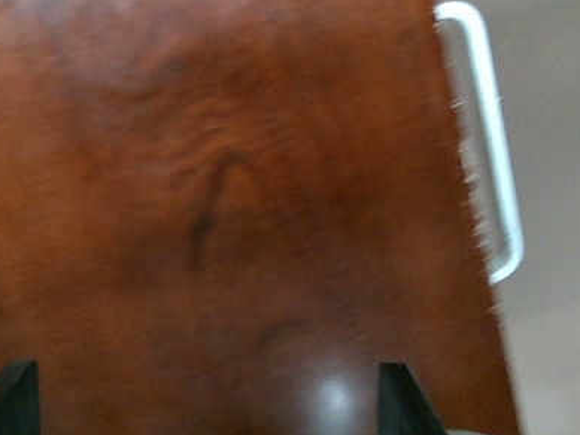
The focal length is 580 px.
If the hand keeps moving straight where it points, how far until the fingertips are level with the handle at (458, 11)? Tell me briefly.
285 millimetres forward.
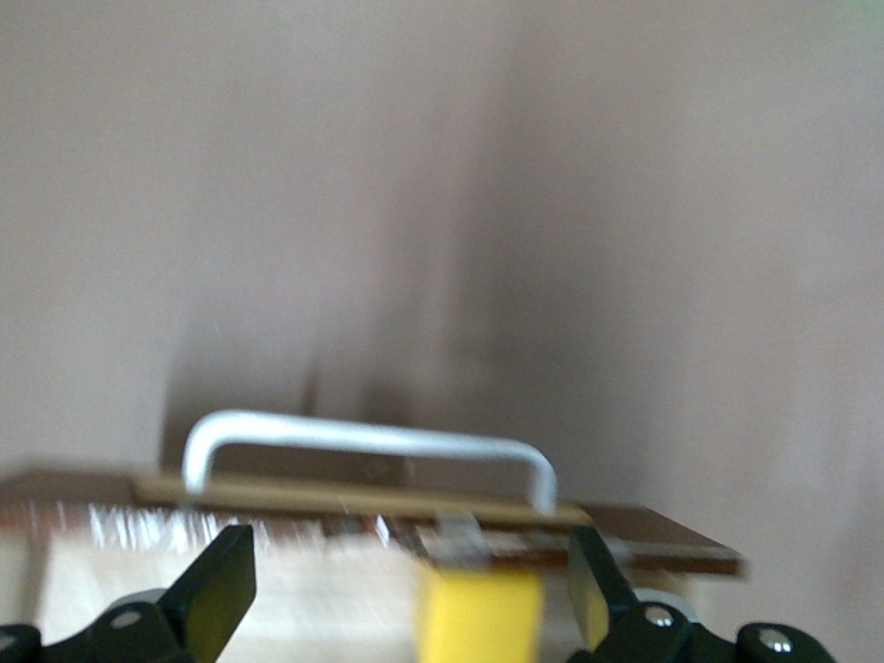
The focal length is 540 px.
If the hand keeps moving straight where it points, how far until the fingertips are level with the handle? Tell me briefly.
134 millimetres forward.
